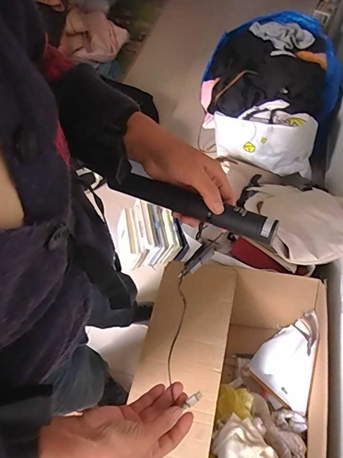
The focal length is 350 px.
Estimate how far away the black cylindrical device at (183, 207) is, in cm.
43.5
